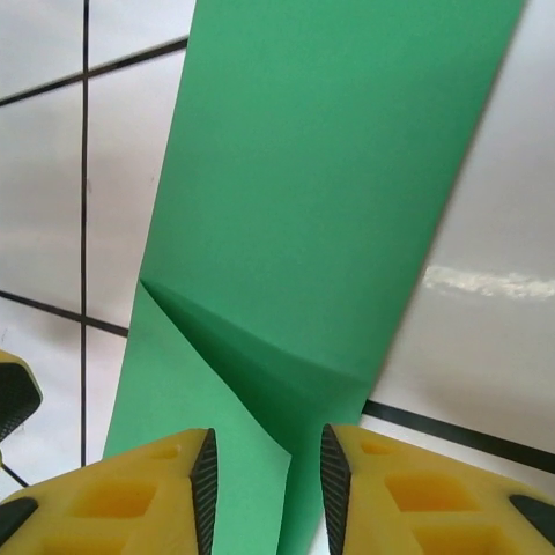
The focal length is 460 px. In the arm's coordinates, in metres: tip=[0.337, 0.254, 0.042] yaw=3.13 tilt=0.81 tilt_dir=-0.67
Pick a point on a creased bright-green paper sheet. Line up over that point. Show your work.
Creased bright-green paper sheet: pixel (325, 118)
Spot straight below the gripper: (344, 416)
Gap right in the image ≈ -0.002 m
Gap up in the image ≈ 0.075 m
Image right, in the arm's axes = (cos(yaw), sin(yaw)) = (cos(3.13), sin(3.13)) = (-1.000, 0.012)
Image up, in the arm's axes = (-sin(yaw), cos(yaw)) = (-0.012, -1.000)
Move = gap right × image right + gap up × image up = -0.002 × (-1.000, 0.012) + 0.075 × (-0.012, -1.000) = (0.001, -0.075) m
New position = tip + move = (0.337, 0.254) + (0.001, -0.075) = (0.338, 0.179) m
Distance to move = √(0.001² + (-0.075)²) = 0.075 m
Already lined up (within 0.02 m)? 0.075 ≥ 0.02, so no
